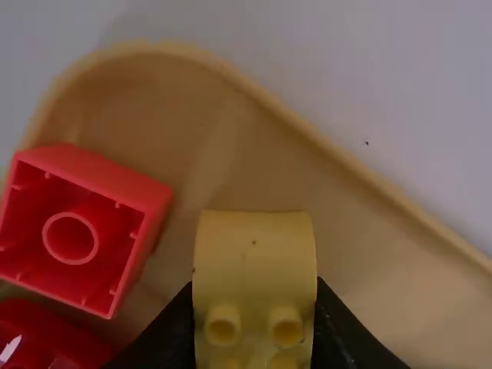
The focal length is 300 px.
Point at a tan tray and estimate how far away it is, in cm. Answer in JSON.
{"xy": [164, 109], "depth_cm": 8.4}
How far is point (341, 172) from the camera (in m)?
0.089
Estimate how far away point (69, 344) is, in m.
0.088
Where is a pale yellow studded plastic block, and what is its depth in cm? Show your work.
Position in the image: (255, 273)
Endpoints: (193, 289), (316, 289)
Apparent span = 316 - 193 = 123 px
Actual span ≈ 3.0 cm
Depth = focal length × actual span / apparent span = 300 × 3.0 / 123 = 7.3 cm
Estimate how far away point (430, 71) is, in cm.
8.4
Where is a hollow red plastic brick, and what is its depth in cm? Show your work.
Position in the image: (82, 217)
Endpoints: (47, 295), (101, 155)
Apparent span = √((101 - 47)² + (295 - 155)²) = 150 px
Actual span ≈ 3.8 cm
Depth = focal length × actual span / apparent span = 300 × 3.8 / 150 = 7.6 cm
